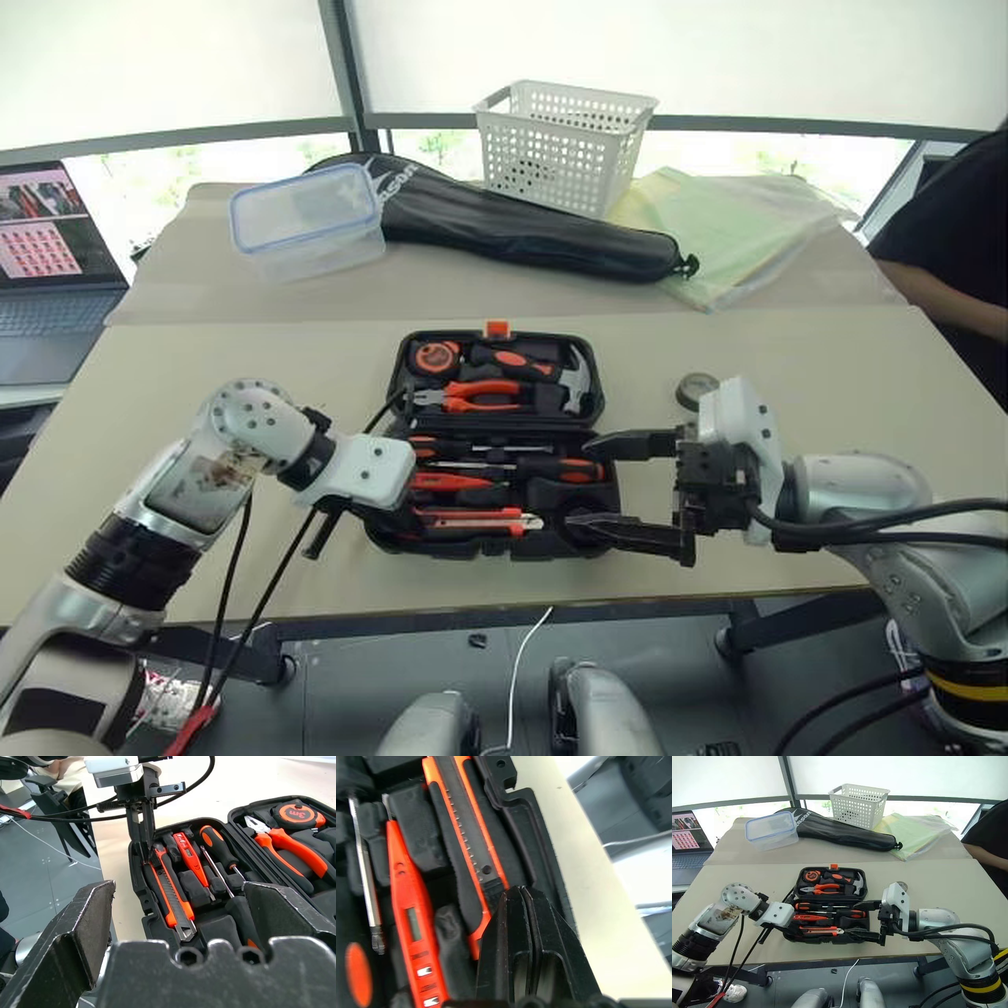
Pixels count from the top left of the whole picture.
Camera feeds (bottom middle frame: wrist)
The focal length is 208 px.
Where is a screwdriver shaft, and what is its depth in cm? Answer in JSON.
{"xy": [365, 874], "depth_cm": 11.0}
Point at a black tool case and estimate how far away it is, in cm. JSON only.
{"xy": [533, 834], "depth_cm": 10.3}
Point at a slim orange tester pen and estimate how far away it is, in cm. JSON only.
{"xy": [411, 924], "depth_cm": 10.4}
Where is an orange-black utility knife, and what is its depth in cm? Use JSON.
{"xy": [470, 850], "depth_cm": 10.9}
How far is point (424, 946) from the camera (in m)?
0.10
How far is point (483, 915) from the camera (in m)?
0.10
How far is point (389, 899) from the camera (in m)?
0.12
